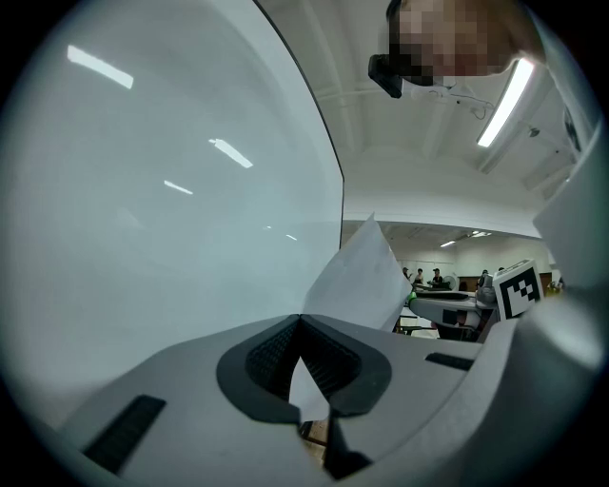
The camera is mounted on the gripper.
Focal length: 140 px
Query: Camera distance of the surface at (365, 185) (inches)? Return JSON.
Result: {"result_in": 104.0}
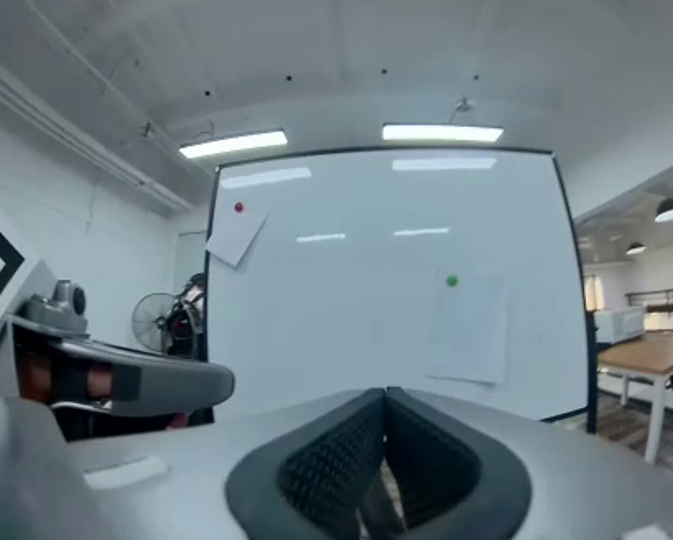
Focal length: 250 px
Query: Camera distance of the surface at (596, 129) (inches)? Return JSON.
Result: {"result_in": 70.6}
